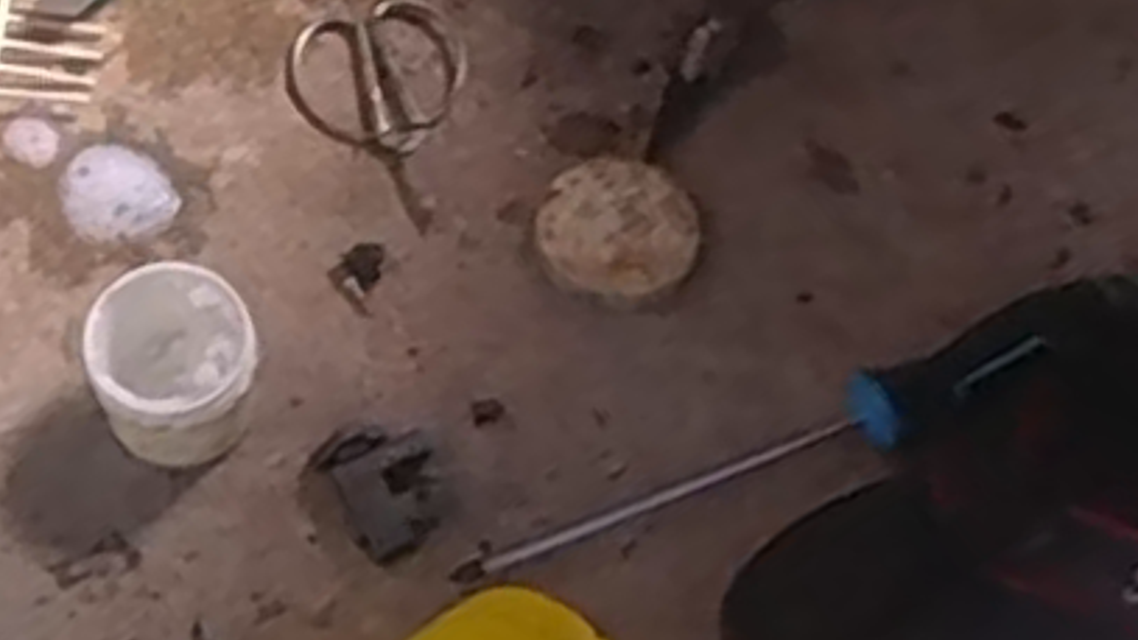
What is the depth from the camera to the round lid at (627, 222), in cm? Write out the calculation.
Edges: (531, 231), (703, 231)
Real size across the line of sight ≈ 6.3 cm
Size in the image = 703 − 531 = 172 px
Focal length ≈ 1590 px
Distance = focal length × real size ÷ size in the image = 1590 × 6.3 ÷ 172 = 58.2 cm
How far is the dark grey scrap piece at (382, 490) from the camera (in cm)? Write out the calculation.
Edges: (379, 430), (379, 567)
Real size across the line of sight ≈ 4.6 cm
Size in the image = 567 − 430 = 137 px
Distance = focal length × real size ÷ size in the image = 1590 × 4.6 ÷ 137 = 53.4 cm
